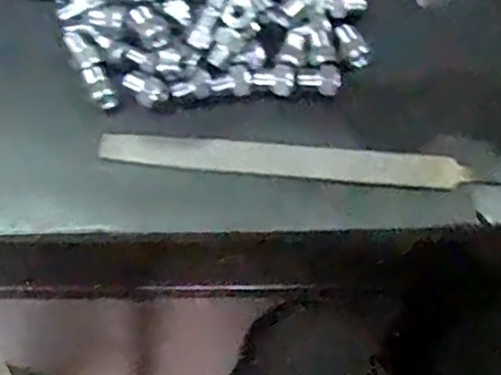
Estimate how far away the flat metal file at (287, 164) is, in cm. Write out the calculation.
Edges: (98, 147), (471, 175)
Physical size ≈ 26.4 cm
Size in the image = √((471 − 98)² + (175 − 147)²) = 374 px
Focal length ≈ 650 px
Depth = focal length × physical size ÷ size in the image = 650 × 26.4 ÷ 374 = 45.9 cm
